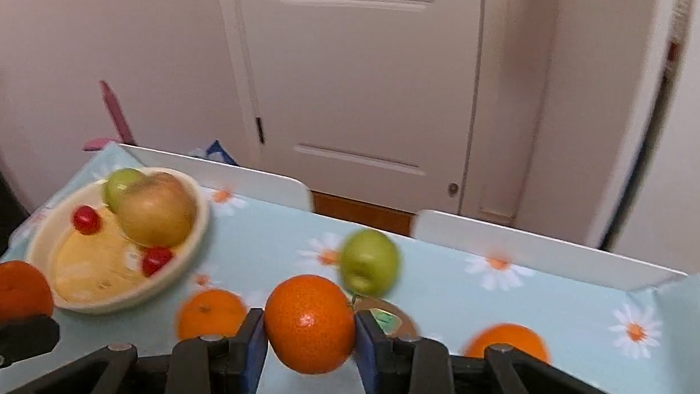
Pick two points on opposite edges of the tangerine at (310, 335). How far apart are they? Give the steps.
Real size ≈ 3.2 cm
Endpoints: (304, 275), (315, 373)
Apparent size = √((315 - 304)² + (373 - 275)²) = 99 px
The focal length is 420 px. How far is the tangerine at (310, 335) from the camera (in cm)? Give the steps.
Distance from the camera = focal length × real size / apparent size = 420 × 3.2 / 99 = 13.6 cm
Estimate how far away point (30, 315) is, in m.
0.156
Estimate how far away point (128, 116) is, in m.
1.060
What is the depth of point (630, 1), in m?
0.268
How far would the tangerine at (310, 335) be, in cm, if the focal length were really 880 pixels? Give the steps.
Distance from the camera = focal length × real size / apparent size = 880 × 3.2 / 99 = 28.4 cm
